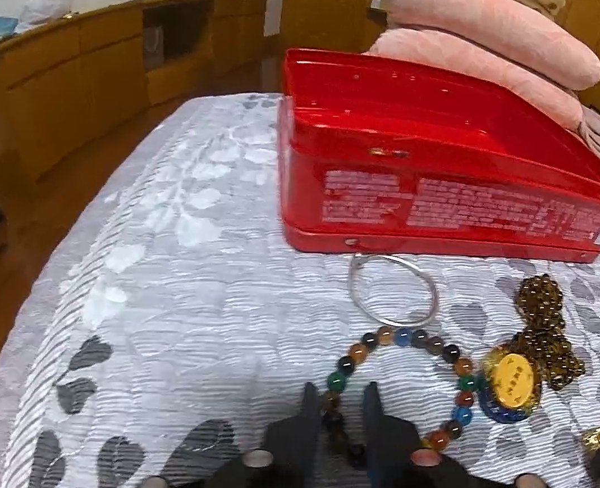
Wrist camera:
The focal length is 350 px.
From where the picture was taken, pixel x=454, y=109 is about 34.7 centimeters away.
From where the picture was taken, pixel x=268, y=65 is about 246.1 centimeters away.
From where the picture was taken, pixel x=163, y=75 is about 158.6 centimeters away.
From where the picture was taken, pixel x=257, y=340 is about 13.7 centimeters away.
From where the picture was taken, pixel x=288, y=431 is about 8.2 centimeters away.
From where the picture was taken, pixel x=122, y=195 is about 21.4 centimeters away.
